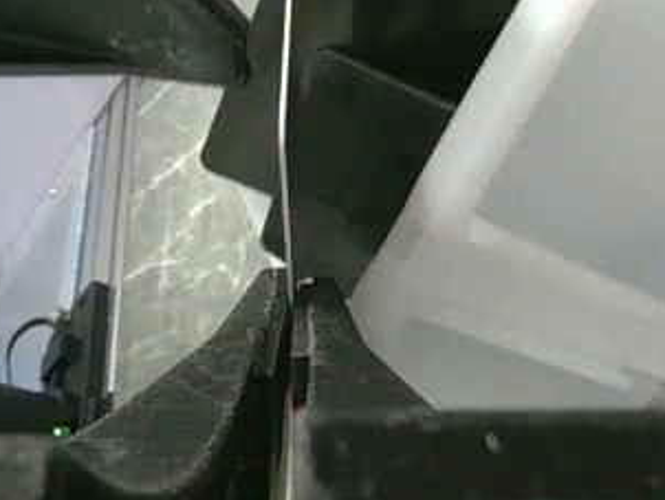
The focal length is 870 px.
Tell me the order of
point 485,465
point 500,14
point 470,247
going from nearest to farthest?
point 485,465
point 470,247
point 500,14

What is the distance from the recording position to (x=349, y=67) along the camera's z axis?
0.174 meters

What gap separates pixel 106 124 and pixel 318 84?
49.4 centimetres

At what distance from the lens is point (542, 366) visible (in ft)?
0.489

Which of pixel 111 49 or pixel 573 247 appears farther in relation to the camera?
pixel 111 49

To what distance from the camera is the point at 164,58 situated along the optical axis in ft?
0.669

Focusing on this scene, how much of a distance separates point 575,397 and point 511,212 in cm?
4.6

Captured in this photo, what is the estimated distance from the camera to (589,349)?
15.0cm

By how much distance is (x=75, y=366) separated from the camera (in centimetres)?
47.9

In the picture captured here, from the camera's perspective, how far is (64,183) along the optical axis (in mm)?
678

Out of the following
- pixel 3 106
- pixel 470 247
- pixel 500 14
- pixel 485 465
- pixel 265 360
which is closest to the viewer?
pixel 485 465

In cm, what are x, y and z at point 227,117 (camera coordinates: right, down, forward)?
(-2.6, -3.3, 21.3)

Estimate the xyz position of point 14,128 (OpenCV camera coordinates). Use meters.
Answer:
(-0.246, -0.094, 0.662)

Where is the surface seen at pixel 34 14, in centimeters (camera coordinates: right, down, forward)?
(-7.1, -5.6, 20.3)

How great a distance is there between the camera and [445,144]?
12.8 cm

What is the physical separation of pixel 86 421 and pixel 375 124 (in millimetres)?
317

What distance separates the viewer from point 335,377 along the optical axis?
9.6cm

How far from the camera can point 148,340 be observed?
43.1 cm

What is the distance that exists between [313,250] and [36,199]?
0.597 metres

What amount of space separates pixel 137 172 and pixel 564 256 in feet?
1.429

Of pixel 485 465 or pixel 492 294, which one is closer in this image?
pixel 485 465

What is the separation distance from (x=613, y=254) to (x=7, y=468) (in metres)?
0.126
